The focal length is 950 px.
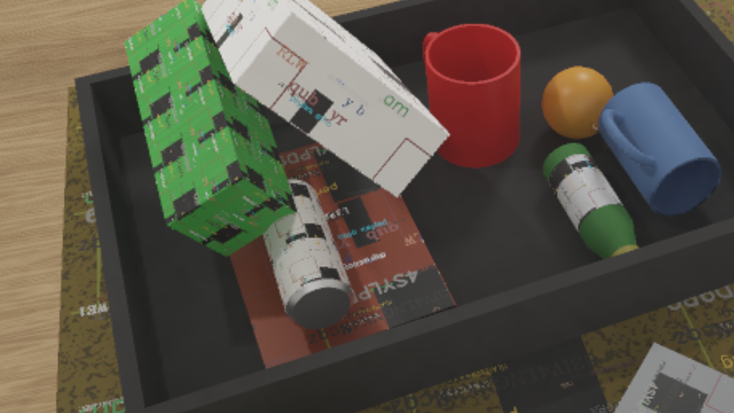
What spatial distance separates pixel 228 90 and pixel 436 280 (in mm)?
231

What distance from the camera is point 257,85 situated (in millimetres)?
675

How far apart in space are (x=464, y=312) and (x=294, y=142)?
324 millimetres

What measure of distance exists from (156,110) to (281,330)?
20.9cm

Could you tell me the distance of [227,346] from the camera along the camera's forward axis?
2.636 feet

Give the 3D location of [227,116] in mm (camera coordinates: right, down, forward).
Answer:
(-108, -71, 772)

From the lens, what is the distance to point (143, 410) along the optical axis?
0.687 metres

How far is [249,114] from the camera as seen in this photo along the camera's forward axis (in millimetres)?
816

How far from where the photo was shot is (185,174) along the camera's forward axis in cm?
76.5

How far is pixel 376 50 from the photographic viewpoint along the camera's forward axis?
1.002m

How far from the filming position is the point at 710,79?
91.9cm

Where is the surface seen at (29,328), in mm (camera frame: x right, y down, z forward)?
(-645, 237, 1941)

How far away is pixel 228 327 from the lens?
817 mm

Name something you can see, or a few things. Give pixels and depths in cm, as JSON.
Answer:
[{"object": "mug", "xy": [474, 105], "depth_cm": 85.1}, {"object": "box", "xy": [318, 76], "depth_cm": 68.3}]
